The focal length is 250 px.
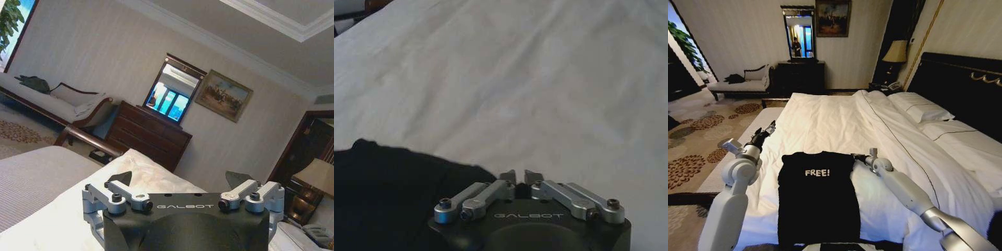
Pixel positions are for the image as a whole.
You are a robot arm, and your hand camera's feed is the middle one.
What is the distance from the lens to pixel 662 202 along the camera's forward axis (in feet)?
0.639

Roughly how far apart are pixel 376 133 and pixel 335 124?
0.307 feet

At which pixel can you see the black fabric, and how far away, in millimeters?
(377, 202), 264 millimeters

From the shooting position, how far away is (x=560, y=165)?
24.5cm

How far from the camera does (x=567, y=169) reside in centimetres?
24.0

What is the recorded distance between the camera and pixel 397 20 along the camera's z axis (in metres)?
0.757

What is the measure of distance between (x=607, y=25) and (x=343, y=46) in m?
0.684

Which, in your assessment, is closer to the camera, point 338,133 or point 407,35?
point 338,133

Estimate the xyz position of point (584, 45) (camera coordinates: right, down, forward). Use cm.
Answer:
(12.8, -12.3, 37.8)

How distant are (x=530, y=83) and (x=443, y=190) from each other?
0.612 feet

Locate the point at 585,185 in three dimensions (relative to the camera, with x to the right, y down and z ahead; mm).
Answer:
(75, 54, 223)

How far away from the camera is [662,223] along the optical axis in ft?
0.606

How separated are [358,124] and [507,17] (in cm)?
37.4

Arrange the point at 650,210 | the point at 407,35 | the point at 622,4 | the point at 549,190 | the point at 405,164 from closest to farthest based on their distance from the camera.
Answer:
the point at 549,190 → the point at 650,210 → the point at 405,164 → the point at 622,4 → the point at 407,35

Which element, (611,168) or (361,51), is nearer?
(611,168)

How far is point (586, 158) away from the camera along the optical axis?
0.795 ft

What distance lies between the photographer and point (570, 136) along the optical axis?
0.266m

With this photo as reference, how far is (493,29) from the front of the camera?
0.522 m
